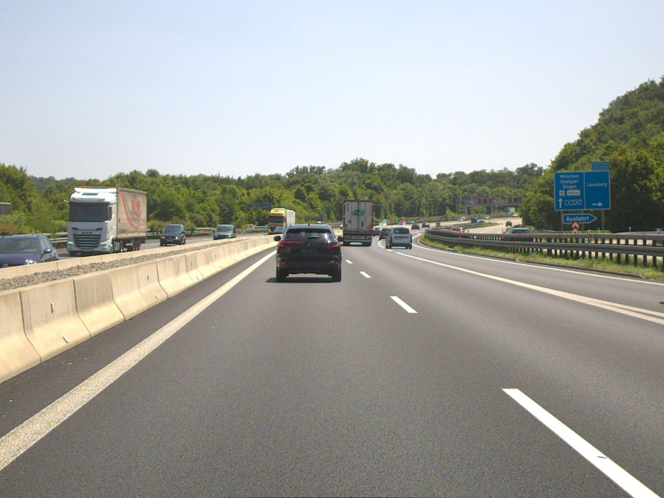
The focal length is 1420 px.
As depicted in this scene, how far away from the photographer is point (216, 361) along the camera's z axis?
16166 mm

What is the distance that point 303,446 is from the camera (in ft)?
33.0

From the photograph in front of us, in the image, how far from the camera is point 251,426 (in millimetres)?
10903

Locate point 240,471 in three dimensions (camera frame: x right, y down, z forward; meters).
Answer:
(-0.58, 1.40, 8.99)

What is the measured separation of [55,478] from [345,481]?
5.82 feet

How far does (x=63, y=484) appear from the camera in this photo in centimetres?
845

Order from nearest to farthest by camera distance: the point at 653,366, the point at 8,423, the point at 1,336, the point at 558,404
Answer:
the point at 8,423 → the point at 558,404 → the point at 1,336 → the point at 653,366

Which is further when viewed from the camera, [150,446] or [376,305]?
[376,305]

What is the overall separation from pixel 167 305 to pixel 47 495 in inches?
742

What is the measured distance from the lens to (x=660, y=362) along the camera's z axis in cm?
1656

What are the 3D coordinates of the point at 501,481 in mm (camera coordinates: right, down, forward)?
(1031, 1401, 8646)

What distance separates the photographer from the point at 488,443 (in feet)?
33.2

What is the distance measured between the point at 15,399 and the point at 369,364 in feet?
14.6

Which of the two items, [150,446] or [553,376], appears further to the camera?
[553,376]

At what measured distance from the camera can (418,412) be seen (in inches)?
470

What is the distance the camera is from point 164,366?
51.7 feet

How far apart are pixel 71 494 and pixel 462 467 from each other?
248 cm

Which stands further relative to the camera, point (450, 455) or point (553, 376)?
point (553, 376)

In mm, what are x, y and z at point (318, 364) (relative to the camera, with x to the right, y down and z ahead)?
(-149, 1289, 15966)

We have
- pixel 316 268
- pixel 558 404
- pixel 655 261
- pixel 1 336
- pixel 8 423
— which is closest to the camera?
pixel 8 423

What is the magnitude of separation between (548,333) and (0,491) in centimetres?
1332

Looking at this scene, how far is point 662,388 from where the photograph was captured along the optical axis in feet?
45.0

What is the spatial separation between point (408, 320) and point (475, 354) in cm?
628
